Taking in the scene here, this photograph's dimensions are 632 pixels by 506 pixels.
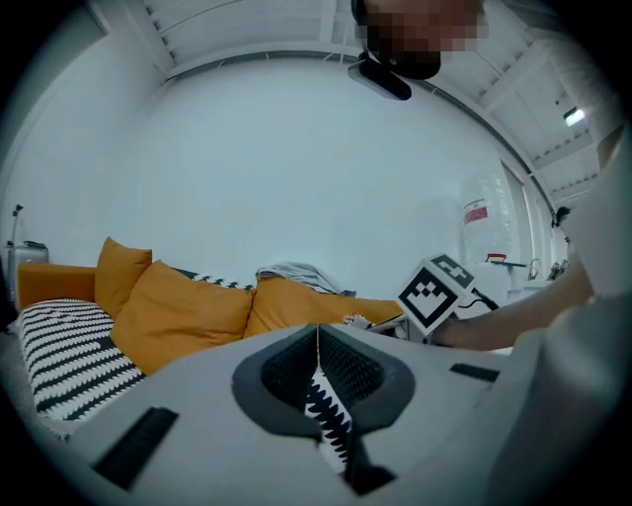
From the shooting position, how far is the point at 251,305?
40.7cm

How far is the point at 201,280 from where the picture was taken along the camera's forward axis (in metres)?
0.500

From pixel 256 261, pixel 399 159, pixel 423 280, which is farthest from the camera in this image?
pixel 399 159

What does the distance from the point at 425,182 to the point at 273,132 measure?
82.9cm

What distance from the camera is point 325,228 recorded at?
1.941 feet

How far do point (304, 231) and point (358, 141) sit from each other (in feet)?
1.837

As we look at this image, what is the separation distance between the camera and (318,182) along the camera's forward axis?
612 millimetres

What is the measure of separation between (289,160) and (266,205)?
0.242 m

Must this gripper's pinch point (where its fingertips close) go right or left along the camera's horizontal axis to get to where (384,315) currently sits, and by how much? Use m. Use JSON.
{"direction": "right", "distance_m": 0.188}

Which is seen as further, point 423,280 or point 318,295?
point 318,295

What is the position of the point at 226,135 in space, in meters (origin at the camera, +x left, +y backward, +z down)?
(0.486, -0.611, -0.630)

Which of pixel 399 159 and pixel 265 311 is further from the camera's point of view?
pixel 399 159

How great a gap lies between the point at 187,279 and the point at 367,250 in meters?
0.668

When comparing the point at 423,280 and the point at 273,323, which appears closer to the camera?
the point at 423,280

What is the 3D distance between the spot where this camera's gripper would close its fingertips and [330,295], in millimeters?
326

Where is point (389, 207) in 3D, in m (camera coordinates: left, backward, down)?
(-0.326, -0.615, -0.203)

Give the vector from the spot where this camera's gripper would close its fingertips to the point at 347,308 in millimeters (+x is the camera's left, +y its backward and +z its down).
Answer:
(-76, -286, 104)

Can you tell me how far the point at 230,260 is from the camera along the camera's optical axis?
55.3cm

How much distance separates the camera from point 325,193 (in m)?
0.608

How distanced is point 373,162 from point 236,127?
76.0 cm

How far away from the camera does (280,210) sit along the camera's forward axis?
0.589m

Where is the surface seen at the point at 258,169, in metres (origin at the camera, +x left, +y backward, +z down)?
(0.266, -0.603, -0.377)

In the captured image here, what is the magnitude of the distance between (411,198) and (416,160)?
0.264m

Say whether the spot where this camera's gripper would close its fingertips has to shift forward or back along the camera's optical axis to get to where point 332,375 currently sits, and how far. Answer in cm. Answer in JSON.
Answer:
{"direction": "back", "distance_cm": 2.5}

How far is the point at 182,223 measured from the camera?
1.798 feet

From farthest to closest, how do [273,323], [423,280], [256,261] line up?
[256,261]
[273,323]
[423,280]

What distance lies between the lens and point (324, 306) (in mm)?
398
